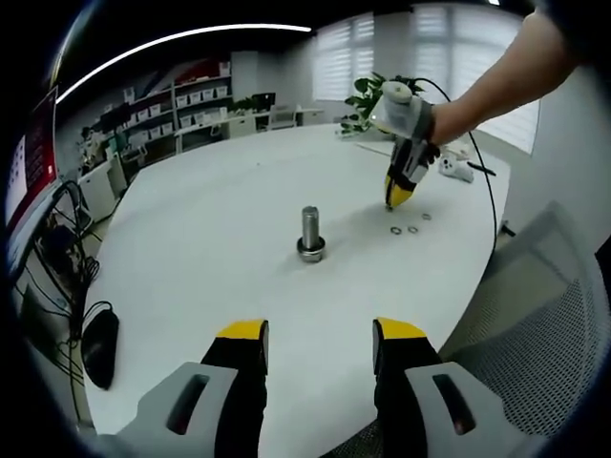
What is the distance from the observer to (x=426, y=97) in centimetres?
181.6

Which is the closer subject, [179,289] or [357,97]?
[179,289]

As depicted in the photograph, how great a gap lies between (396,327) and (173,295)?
0.821 feet

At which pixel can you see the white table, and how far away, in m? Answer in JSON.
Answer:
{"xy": [209, 239], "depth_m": 0.287}

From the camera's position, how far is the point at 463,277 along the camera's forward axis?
223mm

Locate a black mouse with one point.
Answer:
[100, 345]

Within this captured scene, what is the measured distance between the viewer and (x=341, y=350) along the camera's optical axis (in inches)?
6.39

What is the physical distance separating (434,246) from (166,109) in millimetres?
5719

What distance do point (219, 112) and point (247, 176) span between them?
315.4 cm

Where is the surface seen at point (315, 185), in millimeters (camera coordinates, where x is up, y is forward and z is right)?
(102, 434, -5)

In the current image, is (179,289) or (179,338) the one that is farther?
(179,289)

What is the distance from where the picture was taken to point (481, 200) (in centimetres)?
41.8

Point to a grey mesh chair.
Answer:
[549, 316]

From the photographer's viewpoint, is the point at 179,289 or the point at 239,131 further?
the point at 239,131

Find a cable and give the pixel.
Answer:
(493, 203)

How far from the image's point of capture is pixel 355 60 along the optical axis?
95.60 inches

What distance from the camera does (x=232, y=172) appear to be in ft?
1.691

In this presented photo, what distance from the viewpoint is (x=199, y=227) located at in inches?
12.26

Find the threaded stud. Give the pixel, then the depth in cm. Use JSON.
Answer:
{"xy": [311, 232], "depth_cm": 23.3}

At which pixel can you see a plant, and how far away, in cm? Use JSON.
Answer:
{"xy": [374, 93], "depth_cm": 79.0}

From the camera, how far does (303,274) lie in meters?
0.237

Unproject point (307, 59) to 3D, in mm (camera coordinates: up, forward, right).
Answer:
(3822, 3260, -221)

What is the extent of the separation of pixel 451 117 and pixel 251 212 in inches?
14.29
